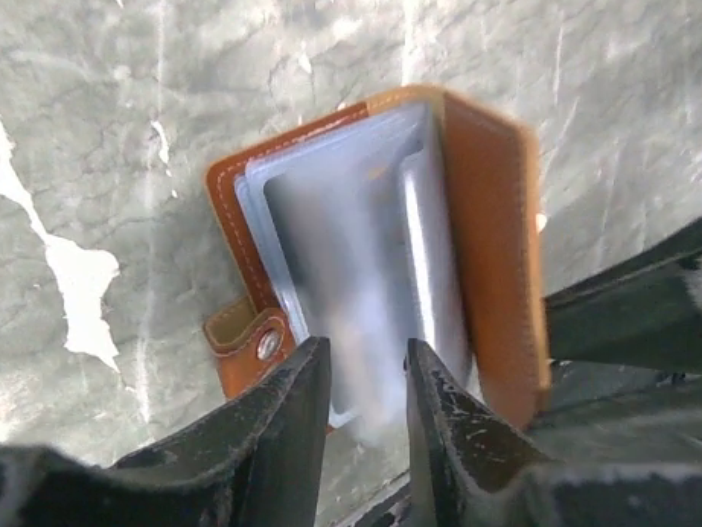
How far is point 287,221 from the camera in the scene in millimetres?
179

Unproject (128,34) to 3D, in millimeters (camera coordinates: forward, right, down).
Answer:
(153, -55, -57)

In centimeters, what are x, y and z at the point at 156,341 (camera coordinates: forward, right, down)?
(17.5, -5.6, 2.3)

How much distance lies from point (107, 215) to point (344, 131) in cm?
7.2

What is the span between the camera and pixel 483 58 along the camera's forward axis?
0.702 feet

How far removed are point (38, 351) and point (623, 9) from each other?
0.253 meters

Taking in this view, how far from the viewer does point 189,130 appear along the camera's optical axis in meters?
0.166

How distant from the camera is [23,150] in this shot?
0.147 m

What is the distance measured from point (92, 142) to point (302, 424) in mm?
94

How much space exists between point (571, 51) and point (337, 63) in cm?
11.0

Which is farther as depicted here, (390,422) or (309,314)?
(390,422)

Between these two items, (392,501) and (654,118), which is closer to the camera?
(392,501)

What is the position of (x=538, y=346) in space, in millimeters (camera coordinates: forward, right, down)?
(156, 50, 22)

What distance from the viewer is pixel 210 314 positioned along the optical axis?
18.1cm

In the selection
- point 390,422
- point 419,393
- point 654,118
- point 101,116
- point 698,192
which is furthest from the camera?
point 698,192

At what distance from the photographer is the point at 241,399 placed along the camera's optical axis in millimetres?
108

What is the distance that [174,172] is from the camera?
16.6 centimetres

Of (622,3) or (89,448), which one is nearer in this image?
(89,448)

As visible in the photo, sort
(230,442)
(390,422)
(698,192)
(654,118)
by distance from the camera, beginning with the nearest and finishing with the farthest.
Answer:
1. (230,442)
2. (390,422)
3. (654,118)
4. (698,192)

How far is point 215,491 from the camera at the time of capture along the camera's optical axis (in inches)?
2.38

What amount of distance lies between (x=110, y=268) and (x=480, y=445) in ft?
0.392

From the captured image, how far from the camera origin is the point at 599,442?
12.6 cm

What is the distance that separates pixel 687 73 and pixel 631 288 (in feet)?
0.636
